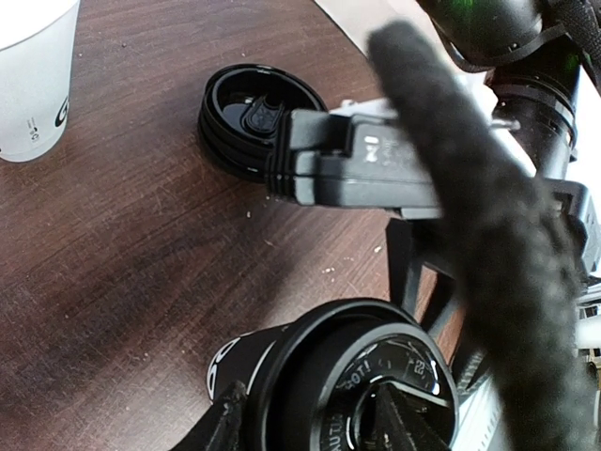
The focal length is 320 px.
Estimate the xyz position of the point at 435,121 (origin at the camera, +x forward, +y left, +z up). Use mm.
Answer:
(77, -34, 31)

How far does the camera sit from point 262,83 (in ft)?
0.722

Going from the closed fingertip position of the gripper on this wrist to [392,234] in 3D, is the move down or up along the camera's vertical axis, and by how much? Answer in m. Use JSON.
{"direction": "up", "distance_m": 0.053}

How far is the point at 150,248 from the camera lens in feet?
0.587

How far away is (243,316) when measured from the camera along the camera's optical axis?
0.200 meters

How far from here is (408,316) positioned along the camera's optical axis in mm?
116

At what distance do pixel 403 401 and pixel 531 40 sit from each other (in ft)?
0.483

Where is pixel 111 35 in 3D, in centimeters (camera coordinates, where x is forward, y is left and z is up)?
(19.4, 16.7, 16.9)

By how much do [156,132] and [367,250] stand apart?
0.198 meters

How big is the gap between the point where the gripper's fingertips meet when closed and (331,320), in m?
0.027

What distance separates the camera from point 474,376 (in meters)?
0.118

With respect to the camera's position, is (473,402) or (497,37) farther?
(473,402)

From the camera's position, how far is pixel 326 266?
0.810 feet

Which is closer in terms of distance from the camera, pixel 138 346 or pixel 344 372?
pixel 344 372

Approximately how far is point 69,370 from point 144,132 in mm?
163

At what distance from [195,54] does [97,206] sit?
161mm

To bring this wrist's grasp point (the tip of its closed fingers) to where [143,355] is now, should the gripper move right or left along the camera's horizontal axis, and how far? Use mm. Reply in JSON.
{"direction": "left", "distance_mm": 98}

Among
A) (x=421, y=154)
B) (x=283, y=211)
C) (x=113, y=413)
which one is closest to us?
(x=421, y=154)

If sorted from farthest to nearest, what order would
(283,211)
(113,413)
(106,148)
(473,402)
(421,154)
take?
(473,402) → (283,211) → (106,148) → (113,413) → (421,154)

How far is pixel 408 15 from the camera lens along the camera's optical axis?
0.313 metres

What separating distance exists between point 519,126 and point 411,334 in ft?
0.343

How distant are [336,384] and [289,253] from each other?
0.153m

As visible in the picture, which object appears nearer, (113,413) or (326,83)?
(113,413)

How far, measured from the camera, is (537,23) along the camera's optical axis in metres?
0.088

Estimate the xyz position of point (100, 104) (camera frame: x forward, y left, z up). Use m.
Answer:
(0.180, 0.150, 0.093)

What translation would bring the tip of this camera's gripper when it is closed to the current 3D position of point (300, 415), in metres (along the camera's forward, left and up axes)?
(-0.015, 0.003, 0.003)

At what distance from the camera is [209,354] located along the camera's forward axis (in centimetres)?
18.0
